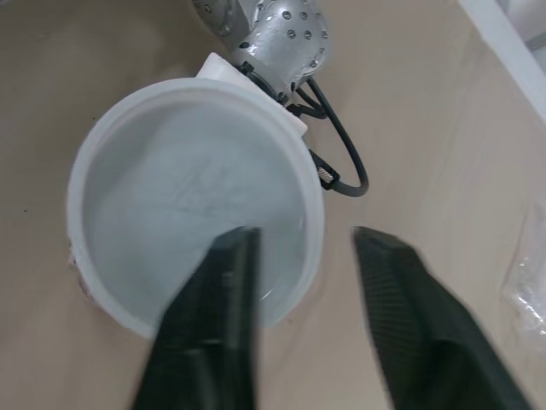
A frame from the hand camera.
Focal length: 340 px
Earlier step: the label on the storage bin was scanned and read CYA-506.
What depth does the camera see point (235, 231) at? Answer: ~8.6cm
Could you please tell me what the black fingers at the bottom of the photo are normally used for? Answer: Gripping and picking up objects
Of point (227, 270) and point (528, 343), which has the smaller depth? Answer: point (227, 270)
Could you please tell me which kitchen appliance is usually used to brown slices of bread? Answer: A toaster
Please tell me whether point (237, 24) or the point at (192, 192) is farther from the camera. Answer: point (237, 24)
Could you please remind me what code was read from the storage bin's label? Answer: CYA-506
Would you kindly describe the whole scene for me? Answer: A round white container sits on a light brown surface, with a silver object dotted with small dark holes and a black cable or strap beside it. Two blurry black gripper fingers reach in from the bottom. A piece of clear plastic is partly visible at the right edge.
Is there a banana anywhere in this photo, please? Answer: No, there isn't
